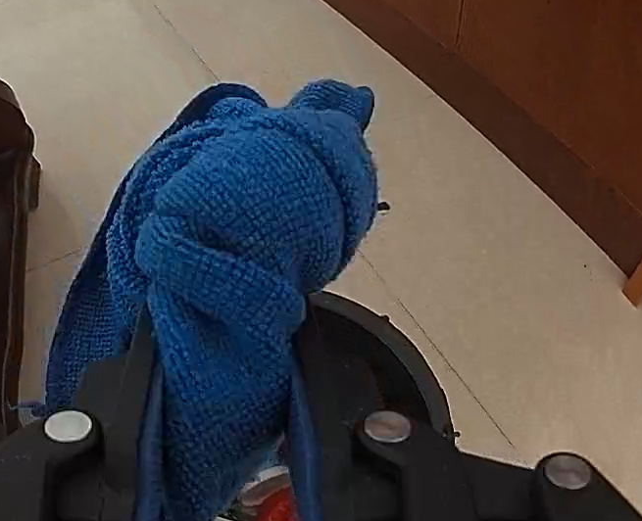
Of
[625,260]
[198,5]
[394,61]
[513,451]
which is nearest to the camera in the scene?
[513,451]

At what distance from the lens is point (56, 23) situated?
3.432 ft

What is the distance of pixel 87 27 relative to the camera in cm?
103.5

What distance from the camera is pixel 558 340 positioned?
2.233 ft

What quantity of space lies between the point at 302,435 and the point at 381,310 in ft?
2.049

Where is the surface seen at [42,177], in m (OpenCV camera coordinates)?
(-0.405, -0.113, 0.807)

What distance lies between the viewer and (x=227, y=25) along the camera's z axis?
1032mm

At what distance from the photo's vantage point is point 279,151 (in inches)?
3.93

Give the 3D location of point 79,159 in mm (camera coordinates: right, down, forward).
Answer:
(-356, -145, 832)

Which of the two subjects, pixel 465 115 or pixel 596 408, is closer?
pixel 596 408

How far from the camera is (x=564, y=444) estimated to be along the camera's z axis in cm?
60.8

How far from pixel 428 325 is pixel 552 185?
0.269 m

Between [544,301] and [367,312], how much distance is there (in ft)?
1.245

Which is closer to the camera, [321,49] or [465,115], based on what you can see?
[465,115]

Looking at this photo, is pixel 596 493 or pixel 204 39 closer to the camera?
pixel 596 493

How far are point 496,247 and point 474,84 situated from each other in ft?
0.785

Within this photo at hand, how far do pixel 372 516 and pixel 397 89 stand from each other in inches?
36.06

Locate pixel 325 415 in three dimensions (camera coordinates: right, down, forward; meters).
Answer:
(0.001, 0.022, 0.085)

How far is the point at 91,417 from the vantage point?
7.7cm

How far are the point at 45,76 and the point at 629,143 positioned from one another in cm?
92.5

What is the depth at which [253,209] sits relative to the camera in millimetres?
97

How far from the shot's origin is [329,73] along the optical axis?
3.114 feet

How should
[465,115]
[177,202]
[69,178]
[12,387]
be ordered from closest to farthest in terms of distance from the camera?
[177,202] < [12,387] < [69,178] < [465,115]
